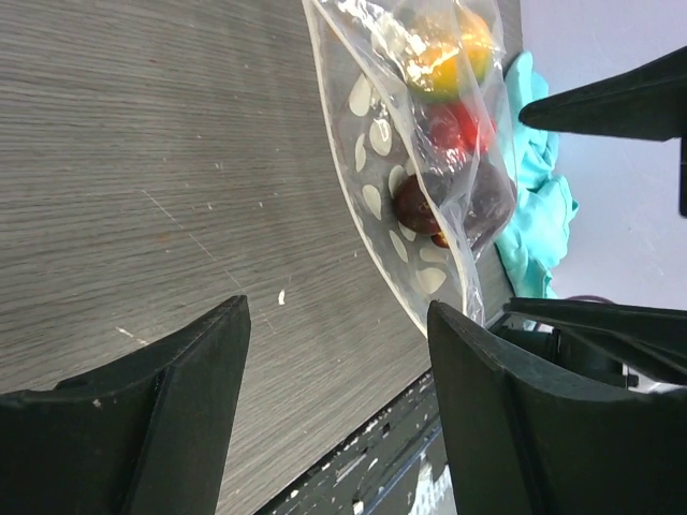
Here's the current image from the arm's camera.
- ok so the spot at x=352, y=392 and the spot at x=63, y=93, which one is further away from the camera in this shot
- The spot at x=352, y=392.
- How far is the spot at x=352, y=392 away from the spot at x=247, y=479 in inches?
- Around 4.0 inches.
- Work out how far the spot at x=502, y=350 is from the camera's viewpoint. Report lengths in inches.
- Around 3.8 inches.
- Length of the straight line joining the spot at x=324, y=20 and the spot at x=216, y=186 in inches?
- Around 3.9 inches.
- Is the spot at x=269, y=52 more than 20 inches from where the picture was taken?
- Nope.
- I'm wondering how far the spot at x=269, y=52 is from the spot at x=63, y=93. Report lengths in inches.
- Around 4.9 inches.
